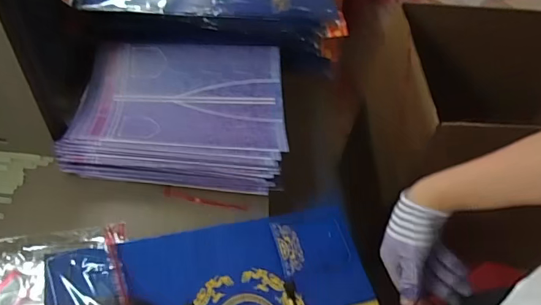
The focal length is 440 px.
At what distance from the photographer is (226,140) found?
2.008 feet

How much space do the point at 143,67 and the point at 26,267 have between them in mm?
335

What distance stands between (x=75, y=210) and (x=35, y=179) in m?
0.078

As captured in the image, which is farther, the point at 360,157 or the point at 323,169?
the point at 323,169

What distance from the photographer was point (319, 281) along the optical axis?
1.822 ft

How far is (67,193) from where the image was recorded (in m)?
0.594

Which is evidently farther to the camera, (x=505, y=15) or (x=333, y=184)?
(x=333, y=184)

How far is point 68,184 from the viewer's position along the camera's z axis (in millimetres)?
601

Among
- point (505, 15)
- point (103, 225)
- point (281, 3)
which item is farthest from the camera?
point (505, 15)

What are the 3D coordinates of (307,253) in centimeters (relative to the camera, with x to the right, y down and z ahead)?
(4.8, 13.1, 57.5)

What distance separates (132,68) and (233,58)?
16.1 centimetres

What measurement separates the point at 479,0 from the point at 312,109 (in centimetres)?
146.9

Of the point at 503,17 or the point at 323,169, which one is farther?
the point at 323,169

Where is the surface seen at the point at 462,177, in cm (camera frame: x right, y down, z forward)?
(20.0, 2.6, 46.7)

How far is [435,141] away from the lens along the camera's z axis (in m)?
1.018

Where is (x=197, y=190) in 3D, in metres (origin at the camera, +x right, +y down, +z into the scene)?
(-0.100, 0.052, 0.602)

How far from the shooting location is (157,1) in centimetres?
66.4

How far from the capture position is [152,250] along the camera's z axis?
1.785 feet

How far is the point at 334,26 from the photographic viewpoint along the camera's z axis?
27.04 inches

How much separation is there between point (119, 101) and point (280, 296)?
1.196 ft

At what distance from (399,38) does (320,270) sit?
1215 mm

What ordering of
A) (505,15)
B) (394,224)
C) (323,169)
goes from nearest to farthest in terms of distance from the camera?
(394,224)
(505,15)
(323,169)

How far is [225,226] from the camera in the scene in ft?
1.918
